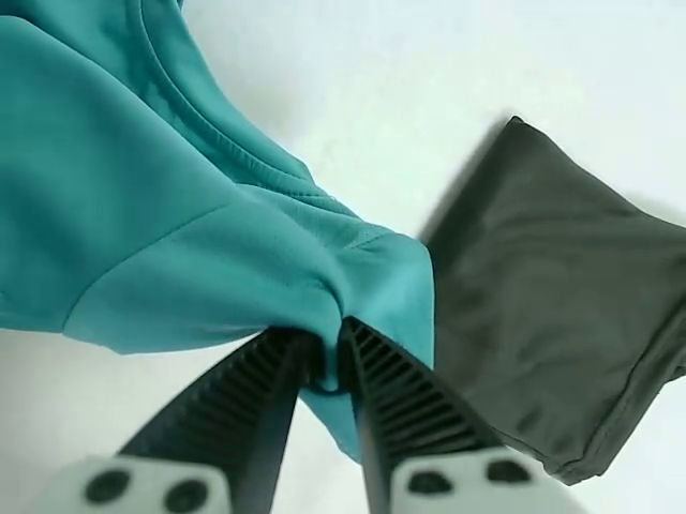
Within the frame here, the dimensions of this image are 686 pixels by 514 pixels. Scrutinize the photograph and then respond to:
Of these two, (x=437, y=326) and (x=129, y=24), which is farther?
(x=437, y=326)

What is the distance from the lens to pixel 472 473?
0.241 ft

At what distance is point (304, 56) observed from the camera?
248 millimetres

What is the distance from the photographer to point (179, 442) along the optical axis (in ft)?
0.27

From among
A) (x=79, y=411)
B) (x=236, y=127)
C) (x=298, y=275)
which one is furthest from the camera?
(x=79, y=411)

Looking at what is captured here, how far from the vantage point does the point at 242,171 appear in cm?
21.0

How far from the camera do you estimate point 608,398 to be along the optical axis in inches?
11.13

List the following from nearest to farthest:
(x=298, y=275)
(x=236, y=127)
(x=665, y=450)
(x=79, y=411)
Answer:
(x=298, y=275) < (x=236, y=127) < (x=79, y=411) < (x=665, y=450)

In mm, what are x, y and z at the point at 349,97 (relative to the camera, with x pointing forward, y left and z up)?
(254, 2, 84)

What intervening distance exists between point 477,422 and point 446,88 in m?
0.21

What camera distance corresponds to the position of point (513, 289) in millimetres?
260

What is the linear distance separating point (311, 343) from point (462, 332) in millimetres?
146

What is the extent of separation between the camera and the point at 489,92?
268 millimetres

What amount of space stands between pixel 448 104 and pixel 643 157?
12.6 cm

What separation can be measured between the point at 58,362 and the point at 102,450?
5.2 cm

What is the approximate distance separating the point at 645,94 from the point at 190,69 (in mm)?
254

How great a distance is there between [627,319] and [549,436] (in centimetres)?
8.1

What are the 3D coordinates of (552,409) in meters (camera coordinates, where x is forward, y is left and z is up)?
(0.275, -0.113, -0.086)

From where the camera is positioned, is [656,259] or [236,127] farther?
[656,259]

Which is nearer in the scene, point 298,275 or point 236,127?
point 298,275

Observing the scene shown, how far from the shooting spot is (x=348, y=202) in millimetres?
261

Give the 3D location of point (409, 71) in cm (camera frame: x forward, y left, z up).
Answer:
(25.8, -3.0, 9.9)

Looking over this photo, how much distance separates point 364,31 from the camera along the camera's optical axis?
0.826ft
